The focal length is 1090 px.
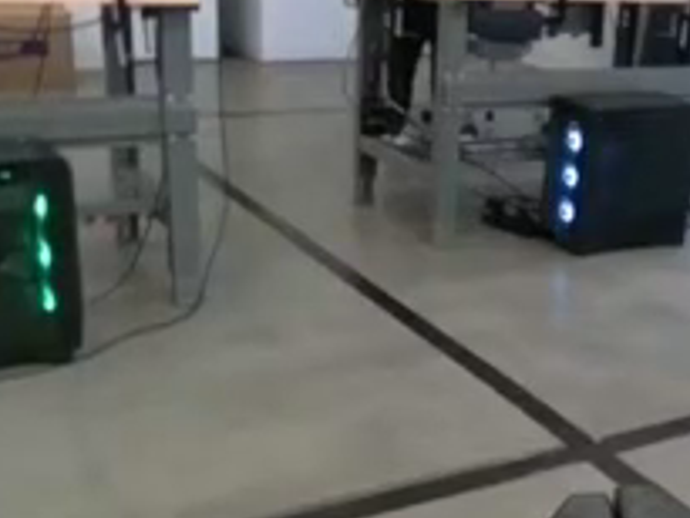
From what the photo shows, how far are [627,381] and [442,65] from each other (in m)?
1.333

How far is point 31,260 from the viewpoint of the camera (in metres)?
2.680

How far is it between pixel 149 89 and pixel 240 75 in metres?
3.196

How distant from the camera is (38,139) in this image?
2.738 m

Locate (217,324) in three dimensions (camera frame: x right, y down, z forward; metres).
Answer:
(-0.329, 0.181, 2.999)

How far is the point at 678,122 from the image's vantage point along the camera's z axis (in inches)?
139.81

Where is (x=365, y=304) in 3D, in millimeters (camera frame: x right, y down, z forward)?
(69, 134, 3160)

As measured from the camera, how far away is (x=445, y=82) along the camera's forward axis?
3546 millimetres

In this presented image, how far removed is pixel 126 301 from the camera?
3.150 meters

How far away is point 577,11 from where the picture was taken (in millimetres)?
3730

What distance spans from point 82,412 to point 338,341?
696 mm

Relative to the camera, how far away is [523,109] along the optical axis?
365.5cm

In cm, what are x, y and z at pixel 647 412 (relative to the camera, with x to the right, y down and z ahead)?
(72.1, 36.3, 250.3)

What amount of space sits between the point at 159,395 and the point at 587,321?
1213 millimetres

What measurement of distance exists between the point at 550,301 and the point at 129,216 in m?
1.266

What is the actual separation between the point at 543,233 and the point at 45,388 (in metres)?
1.892

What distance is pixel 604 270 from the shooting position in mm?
3475

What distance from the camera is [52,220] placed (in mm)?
2679
